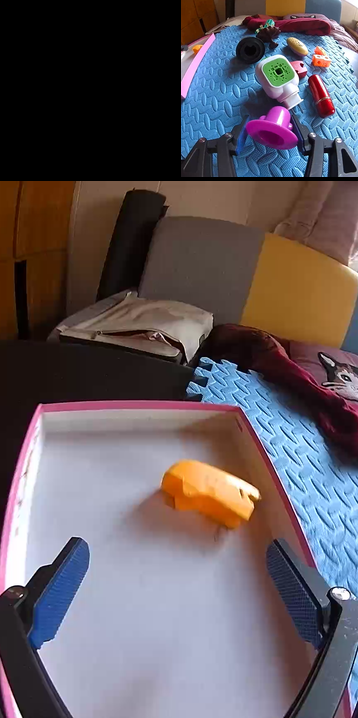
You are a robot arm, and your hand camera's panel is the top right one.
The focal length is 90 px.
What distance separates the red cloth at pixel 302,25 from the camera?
The distance from the camera to the red cloth at pixel 302,25 is 254 mm.
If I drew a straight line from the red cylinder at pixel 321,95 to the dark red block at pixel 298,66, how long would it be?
distance from the red cylinder at pixel 321,95 to the dark red block at pixel 298,66 is roughly 69 mm
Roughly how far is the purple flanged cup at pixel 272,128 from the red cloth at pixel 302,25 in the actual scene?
Taking depth into account, the purple flanged cup at pixel 272,128 and the red cloth at pixel 302,25 are 329 mm apart.
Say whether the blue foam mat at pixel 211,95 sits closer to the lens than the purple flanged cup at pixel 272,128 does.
no
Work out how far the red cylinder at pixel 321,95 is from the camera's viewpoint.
From the look of it, the red cylinder at pixel 321,95 is 119 mm from the camera.
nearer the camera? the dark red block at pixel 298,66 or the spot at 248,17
Between the dark red block at pixel 298,66 and the spot at 248,17, the one that comes first in depth is the dark red block at pixel 298,66.
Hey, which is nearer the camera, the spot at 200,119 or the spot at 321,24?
In this photo, of the spot at 200,119 and the spot at 321,24, the one closer to the camera is the spot at 200,119.
